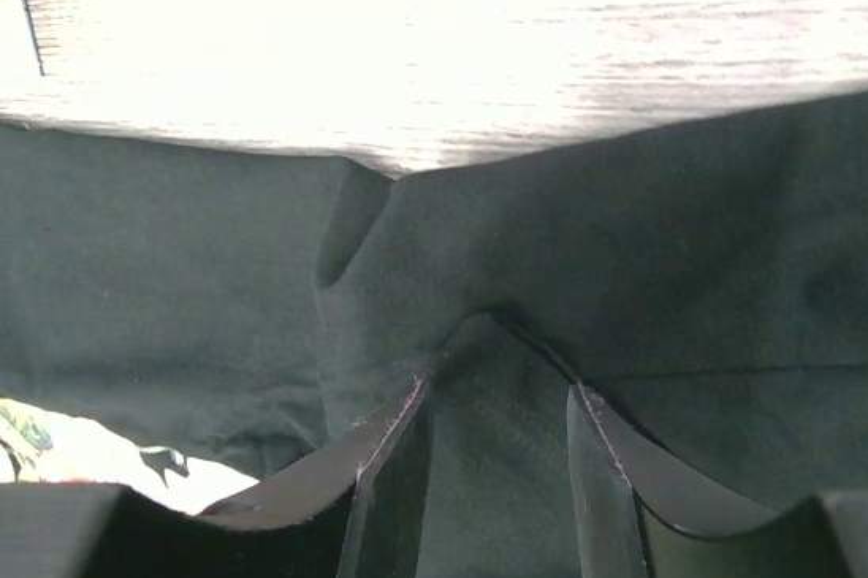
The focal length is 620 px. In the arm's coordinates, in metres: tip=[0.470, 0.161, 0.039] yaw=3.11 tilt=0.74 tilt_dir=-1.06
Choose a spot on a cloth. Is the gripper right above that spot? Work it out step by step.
Cloth: pixel (780, 282)
Where the gripper would land: (514, 382)
Gap right in the image ~ 0.059 m
Gap up in the image ~ 0.030 m
Image right, in the arm's axes = (cos(yaw), sin(yaw)) = (cos(3.11), sin(3.11)) = (-1.000, 0.032)
Image up, in the arm's axes = (-sin(yaw), cos(yaw)) = (-0.032, -1.000)
Move = gap right * image right + gap up * image up = 0.059 * (-1.000, 0.032) + 0.030 * (-0.032, -1.000) = (-0.060, -0.028) m
New position = tip + move = (0.470, 0.161) + (-0.060, -0.028) = (0.410, 0.133) m
Length of the move = sqrt((-0.060)**2 + (-0.028)**2) = 0.066 m
Lined up (within 0.02 m)? 0.066 >= 0.02, so no
